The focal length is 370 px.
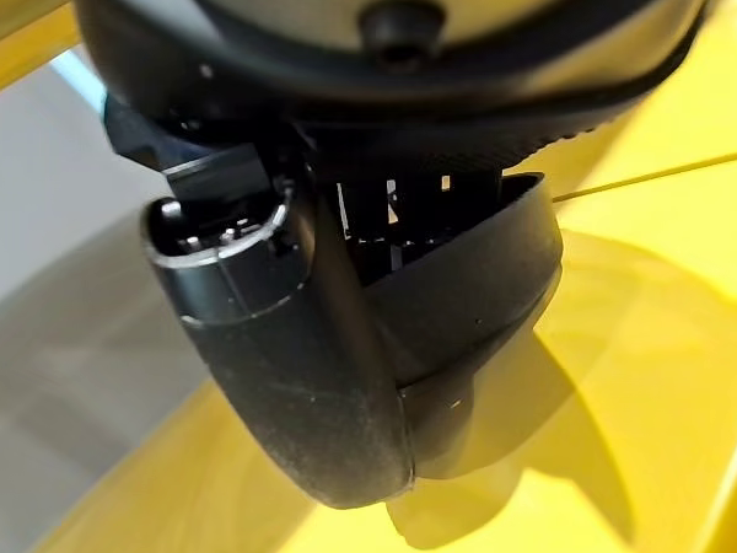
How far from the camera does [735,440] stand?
2.54 inches

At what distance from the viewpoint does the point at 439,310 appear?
7.1cm

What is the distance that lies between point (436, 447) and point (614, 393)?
0.149 feet

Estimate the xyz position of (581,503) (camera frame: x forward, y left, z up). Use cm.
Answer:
(7.2, -4.3, -4.5)

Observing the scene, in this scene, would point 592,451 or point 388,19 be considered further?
point 592,451

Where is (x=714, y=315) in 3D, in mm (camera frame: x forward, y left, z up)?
(81, -77, -9)

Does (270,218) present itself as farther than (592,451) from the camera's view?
No

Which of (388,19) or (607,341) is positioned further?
(607,341)

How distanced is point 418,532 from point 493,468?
24 millimetres

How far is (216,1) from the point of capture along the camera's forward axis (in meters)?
0.05

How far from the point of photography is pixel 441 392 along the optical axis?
75mm

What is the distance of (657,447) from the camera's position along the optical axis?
0.07 metres

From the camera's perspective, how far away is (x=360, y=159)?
62 mm

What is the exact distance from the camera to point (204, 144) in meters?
0.06

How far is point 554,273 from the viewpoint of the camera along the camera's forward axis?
0.281 feet

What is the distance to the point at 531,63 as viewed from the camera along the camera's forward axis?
0.168 ft

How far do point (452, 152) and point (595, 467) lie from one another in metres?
0.07

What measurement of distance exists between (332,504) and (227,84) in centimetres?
7.7

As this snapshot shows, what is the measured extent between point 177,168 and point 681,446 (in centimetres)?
10.1

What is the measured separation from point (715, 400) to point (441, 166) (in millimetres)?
71

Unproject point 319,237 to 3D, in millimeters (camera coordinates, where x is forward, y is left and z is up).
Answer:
(59, 8, 6)
